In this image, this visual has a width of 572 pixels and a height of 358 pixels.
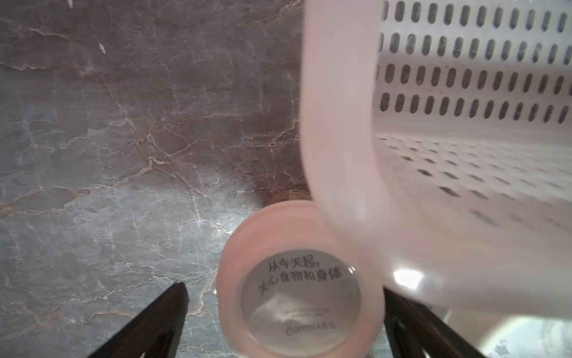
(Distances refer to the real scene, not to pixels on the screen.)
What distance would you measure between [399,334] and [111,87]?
0.682 ft

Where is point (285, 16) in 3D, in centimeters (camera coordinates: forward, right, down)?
(12.5, 0.1, -9.4)

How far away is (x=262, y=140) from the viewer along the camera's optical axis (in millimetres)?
141

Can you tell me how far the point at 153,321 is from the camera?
71mm

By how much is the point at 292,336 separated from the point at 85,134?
0.592 feet

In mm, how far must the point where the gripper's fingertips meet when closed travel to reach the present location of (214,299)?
104

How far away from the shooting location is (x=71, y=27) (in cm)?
12.8

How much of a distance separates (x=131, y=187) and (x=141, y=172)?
1.4 centimetres

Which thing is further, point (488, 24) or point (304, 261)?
point (488, 24)

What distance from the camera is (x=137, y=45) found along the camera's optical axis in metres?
0.13

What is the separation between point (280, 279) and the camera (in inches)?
3.52

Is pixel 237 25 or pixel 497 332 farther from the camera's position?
pixel 237 25

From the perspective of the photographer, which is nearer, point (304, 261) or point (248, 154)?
point (304, 261)

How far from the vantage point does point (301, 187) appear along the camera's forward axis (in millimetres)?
147

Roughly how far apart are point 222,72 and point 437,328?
15.8 centimetres

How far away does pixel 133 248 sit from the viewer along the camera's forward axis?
160 millimetres

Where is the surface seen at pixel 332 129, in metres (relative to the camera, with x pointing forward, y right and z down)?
(0.036, 0.009, -0.008)

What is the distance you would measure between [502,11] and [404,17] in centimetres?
5.7

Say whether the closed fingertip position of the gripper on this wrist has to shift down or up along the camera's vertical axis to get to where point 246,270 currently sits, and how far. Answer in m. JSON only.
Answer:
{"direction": "up", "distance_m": 0.018}

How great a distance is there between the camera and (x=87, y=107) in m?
0.14

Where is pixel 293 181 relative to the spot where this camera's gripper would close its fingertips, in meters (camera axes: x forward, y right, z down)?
(0.051, 0.006, -0.048)

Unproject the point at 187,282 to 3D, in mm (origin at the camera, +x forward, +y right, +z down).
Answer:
(165, -80, 81)

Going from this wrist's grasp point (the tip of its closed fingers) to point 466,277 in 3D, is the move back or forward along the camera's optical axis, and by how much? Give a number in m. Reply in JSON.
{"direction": "back", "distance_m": 0.053}

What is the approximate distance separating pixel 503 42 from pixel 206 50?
0.608 feet

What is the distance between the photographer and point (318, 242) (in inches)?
2.81
